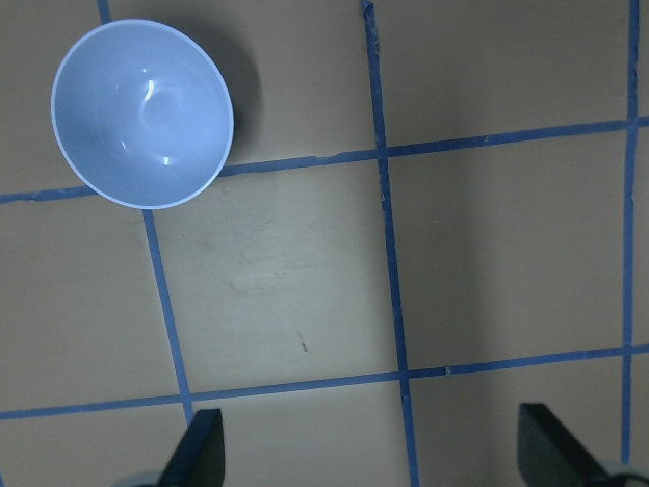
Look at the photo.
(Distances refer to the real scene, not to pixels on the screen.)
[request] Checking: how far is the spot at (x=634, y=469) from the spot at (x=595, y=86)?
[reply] approx. 43.0 cm
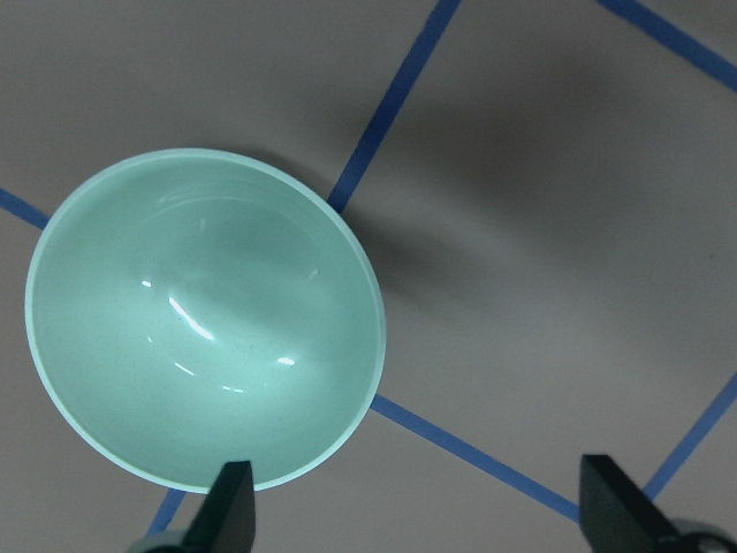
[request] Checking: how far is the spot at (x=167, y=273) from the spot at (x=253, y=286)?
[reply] approx. 4.1 cm
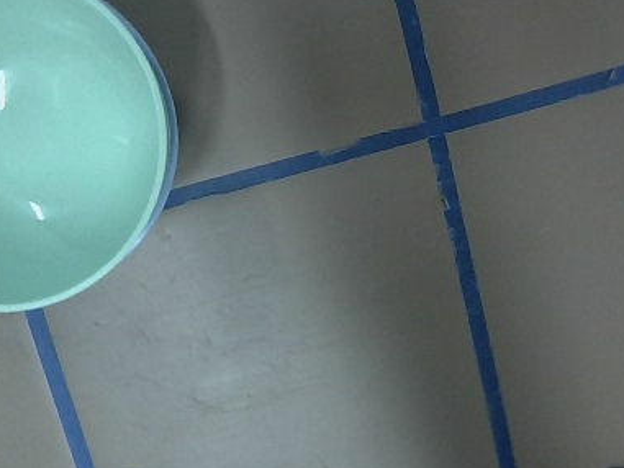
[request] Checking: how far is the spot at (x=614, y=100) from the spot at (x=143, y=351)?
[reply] approx. 29.8 cm
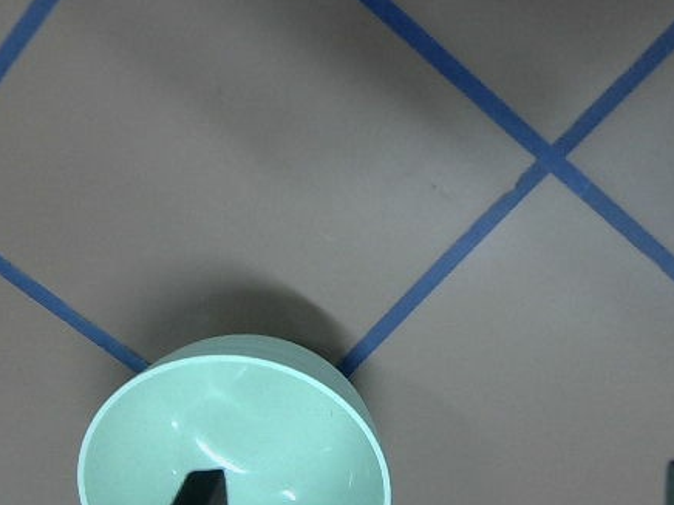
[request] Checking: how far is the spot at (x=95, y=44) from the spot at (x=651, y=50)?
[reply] approx. 26.5 cm
